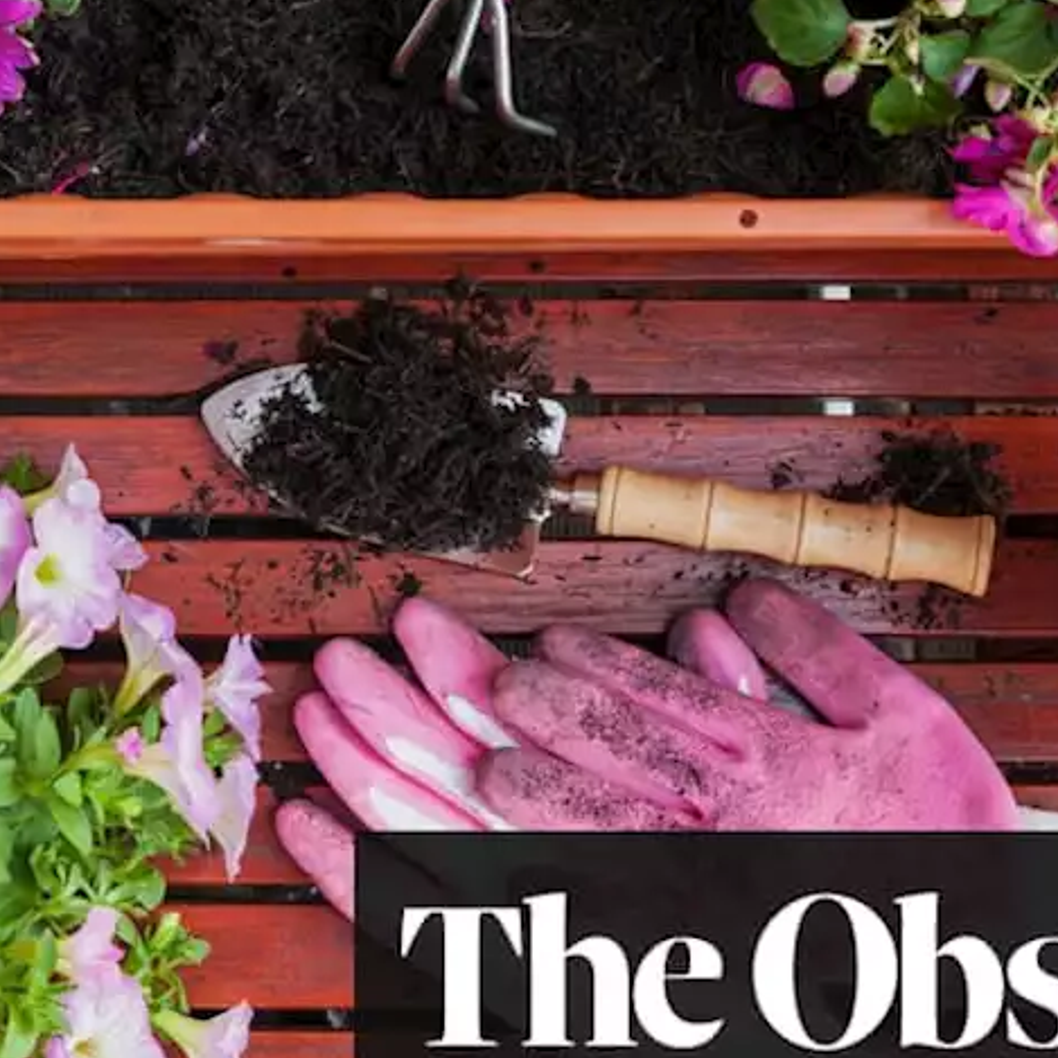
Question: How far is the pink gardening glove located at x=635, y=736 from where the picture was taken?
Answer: The pink gardening glove located at x=635, y=736 is at a depth of 33.1 in.

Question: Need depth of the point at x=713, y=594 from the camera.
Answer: The point at x=713, y=594 sits 34.1 in from the camera.

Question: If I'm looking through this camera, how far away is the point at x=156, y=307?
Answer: The point at x=156, y=307 lies at roughly 34.0 in from the camera.

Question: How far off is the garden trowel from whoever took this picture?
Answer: The garden trowel has a depth from the camera of 33.2 in.

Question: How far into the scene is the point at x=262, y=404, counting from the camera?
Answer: The picture puts the point at x=262, y=404 at a depth of 33.4 in.

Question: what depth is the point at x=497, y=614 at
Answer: In camera coordinates, the point at x=497, y=614 has a depth of 34.0 in.

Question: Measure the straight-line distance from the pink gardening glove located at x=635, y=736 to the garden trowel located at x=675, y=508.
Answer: distance from the pink gardening glove located at x=635, y=736 to the garden trowel located at x=675, y=508 is roughly 3.1 in

